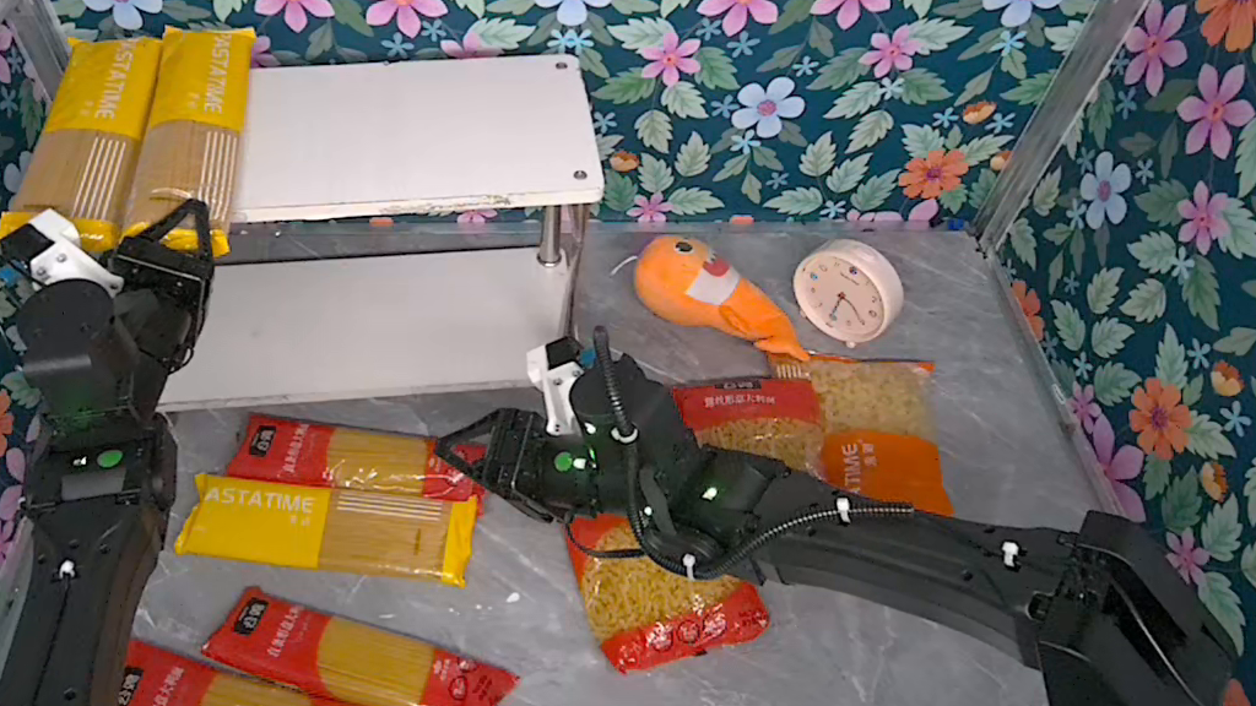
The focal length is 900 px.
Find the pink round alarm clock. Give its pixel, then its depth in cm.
(851, 289), 105.7 cm
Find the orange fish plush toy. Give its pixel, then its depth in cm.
(676, 272), 106.6 cm
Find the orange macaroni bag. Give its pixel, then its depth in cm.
(877, 433), 98.3 cm
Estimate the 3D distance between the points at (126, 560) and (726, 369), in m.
0.732
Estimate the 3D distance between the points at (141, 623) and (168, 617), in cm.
3.0
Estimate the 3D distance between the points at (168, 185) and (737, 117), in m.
0.704
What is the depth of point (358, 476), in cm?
97.6
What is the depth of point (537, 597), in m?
0.913
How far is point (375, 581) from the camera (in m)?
0.921
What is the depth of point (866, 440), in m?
0.974
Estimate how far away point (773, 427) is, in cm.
96.5
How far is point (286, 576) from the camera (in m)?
0.924
